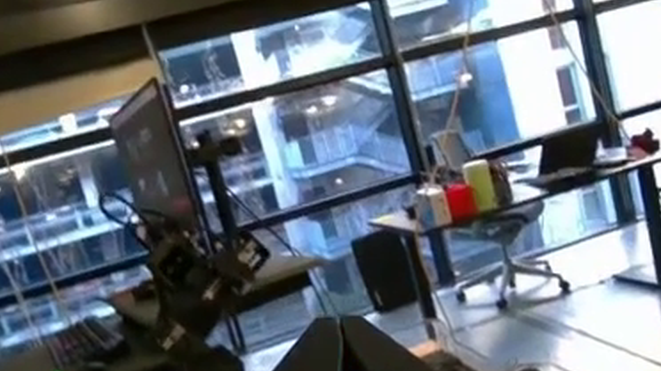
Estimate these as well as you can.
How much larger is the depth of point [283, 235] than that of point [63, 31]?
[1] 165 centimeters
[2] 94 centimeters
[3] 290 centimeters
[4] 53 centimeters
4

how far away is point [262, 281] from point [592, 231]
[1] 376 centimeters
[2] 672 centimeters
1

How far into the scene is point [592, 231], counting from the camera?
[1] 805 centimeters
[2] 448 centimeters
2

